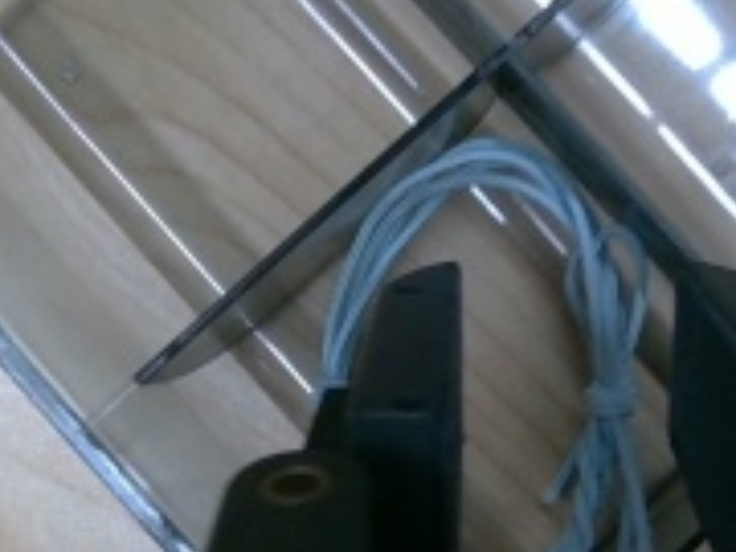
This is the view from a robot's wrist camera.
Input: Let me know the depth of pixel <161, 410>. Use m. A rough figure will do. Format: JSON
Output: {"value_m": 0.14}
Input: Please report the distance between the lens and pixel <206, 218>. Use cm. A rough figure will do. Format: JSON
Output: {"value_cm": 14}
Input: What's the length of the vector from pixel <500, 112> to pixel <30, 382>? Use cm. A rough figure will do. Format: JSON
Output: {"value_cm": 8}
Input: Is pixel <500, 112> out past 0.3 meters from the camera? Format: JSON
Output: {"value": false}
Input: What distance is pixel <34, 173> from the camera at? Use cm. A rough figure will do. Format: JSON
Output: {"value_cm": 14}
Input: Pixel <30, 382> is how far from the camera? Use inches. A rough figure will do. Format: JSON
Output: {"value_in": 5}
